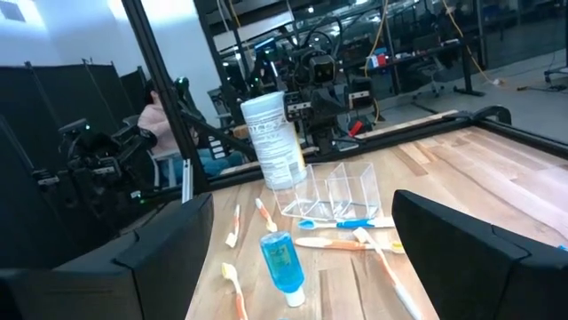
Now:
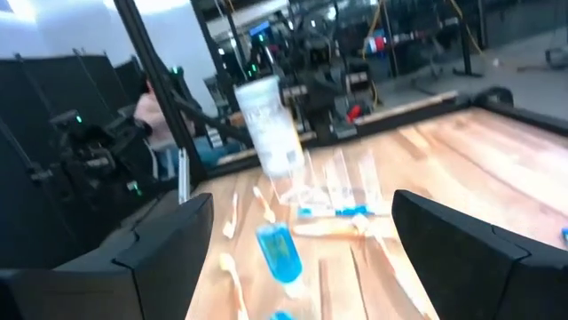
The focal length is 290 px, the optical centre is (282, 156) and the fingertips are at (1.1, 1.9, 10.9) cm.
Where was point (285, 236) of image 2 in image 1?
[287, 244]
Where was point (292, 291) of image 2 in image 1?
[293, 300]
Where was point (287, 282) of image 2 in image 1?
[289, 291]
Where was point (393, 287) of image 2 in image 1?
[392, 298]
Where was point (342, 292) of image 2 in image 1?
[342, 303]
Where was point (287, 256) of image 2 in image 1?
[289, 264]
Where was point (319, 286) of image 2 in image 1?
[320, 297]
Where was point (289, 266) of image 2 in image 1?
[291, 274]
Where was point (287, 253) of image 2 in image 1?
[290, 262]
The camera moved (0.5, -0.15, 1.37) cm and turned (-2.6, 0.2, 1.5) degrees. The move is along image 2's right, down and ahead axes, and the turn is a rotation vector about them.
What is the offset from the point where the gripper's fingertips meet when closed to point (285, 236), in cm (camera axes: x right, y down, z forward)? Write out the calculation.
Same point in image 1: (287, 244)
Lens distortion: small
With the camera's turn undone = (287, 244) rotated by (2.6, -0.2, -1.5) degrees = (288, 230)
Disparity in y = 230 - 236 = -6 px, too small to triangulate
Depth by eye ≈ 30.4 cm
Right of the camera = (x - centre x) * depth / focal length = (285 - 282) * 30.4 / 290 = 0.3 cm
Down from the camera = (y - centre y) * depth / focal length = (236 - 156) * 30.4 / 290 = 8.4 cm
Offset = (right, down, depth) - fingertips = (0.3, 8.4, 30.4) - (1.1, 1.9, 10.9) = (-0.8, 6.5, 19.5) cm
Is that point where the fingertips would close? no
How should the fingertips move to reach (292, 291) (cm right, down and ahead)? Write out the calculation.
Same point in image 1: (293, 300)
Lens distortion: small
With the camera's turn undone = (293, 300) rotated by (2.6, -0.2, -1.5) degrees = (295, 284)
Disparity in y = 284 - 291 = -7 px, too small to triangulate
Depth by eye ≈ 33.5 cm
Right of the camera = (x - centre x) * depth / focal length = (292 - 282) * 33.5 / 290 = 1.2 cm
Down from the camera = (y - centre y) * depth / focal length = (291 - 156) * 33.5 / 290 = 15.6 cm
Offset = (right, down, depth) - fingertips = (1.2, 15.6, 33.5) - (1.1, 1.9, 10.9) = (0.1, 13.7, 22.6) cm
Is that point where the fingertips would close? no
